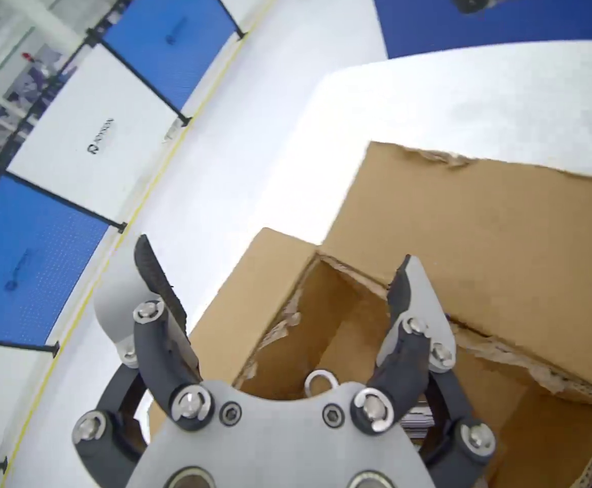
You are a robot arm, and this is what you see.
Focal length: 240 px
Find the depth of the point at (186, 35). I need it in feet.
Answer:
Depth: 7.9 ft.
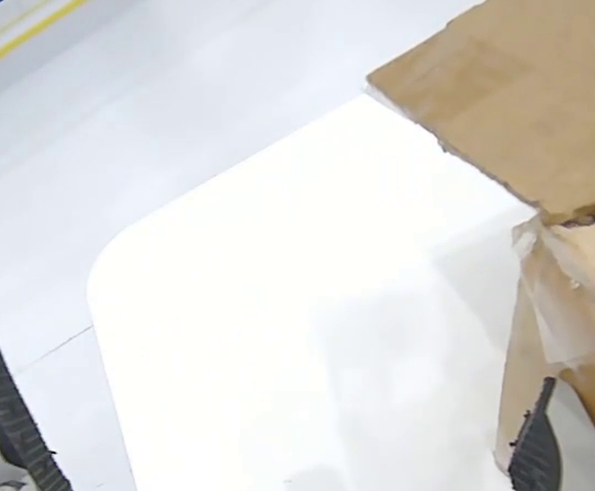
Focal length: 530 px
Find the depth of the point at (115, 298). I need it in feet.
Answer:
Depth: 1.2 ft.
